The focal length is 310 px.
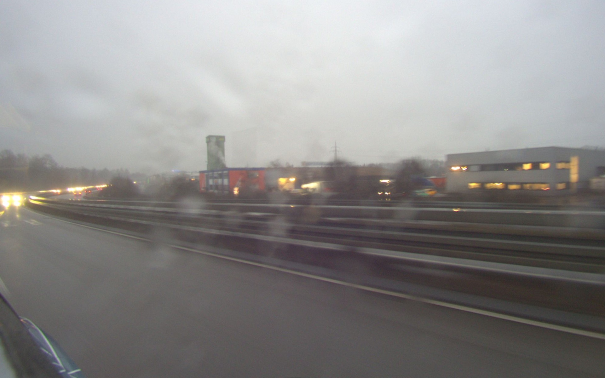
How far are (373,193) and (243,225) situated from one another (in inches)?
872

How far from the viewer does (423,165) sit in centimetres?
4471

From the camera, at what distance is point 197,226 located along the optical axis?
32.1 ft

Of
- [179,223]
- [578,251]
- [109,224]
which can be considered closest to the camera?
[578,251]

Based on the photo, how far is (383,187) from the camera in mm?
28448

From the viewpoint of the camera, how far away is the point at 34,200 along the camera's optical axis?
4427 centimetres

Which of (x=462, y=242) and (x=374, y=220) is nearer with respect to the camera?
(x=462, y=242)

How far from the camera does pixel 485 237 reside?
4954mm

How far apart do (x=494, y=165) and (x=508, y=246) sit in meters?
71.2

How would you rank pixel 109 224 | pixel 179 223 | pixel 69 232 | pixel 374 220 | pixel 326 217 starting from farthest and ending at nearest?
pixel 109 224 → pixel 69 232 → pixel 179 223 → pixel 326 217 → pixel 374 220

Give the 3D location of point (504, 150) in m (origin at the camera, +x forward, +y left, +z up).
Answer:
(62.82, -41.35, 7.32)

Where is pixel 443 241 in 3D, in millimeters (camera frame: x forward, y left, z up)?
(5057, -2340, -843)

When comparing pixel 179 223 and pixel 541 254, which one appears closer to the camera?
pixel 541 254

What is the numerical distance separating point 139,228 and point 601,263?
1454cm

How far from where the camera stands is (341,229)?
6567 mm

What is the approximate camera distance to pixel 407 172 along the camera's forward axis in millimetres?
43971

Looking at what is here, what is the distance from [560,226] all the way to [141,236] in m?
11.4

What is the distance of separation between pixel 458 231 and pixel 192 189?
46.6 m

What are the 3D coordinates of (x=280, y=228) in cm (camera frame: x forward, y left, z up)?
(738, 40, -92)

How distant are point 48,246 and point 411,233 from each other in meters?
10.1

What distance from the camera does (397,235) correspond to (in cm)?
558

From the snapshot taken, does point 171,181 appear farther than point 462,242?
Yes

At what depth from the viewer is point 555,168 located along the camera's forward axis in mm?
56149
